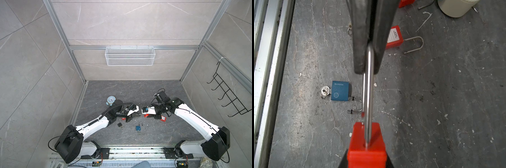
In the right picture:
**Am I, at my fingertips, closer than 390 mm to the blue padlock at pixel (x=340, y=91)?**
Yes

